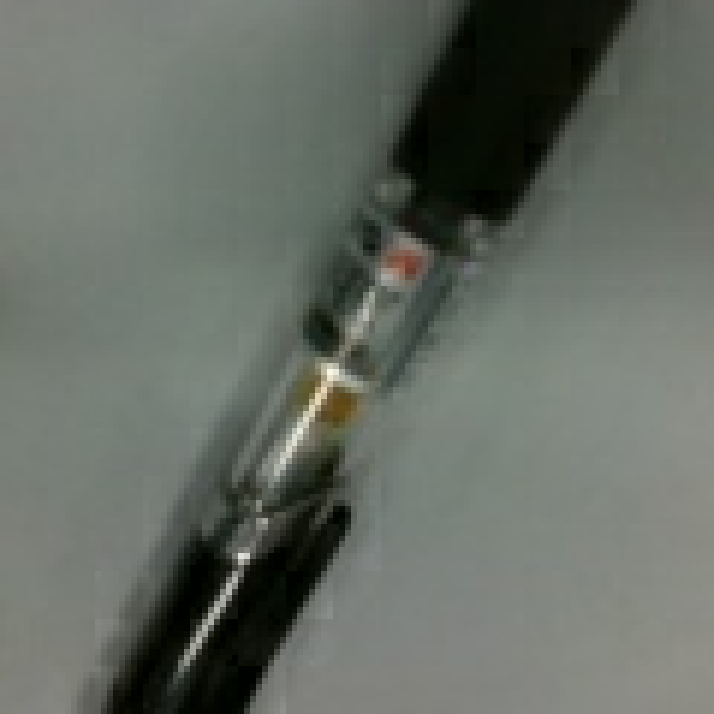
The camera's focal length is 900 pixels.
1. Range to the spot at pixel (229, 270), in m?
0.089 meters
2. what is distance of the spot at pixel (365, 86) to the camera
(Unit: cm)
8.0 centimeters
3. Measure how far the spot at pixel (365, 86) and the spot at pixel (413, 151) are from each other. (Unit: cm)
1.1 centimeters
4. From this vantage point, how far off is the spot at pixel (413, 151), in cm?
7.4 centimeters
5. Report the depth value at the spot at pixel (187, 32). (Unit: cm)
8.0 centimeters
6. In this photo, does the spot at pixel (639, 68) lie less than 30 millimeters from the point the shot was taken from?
Nope
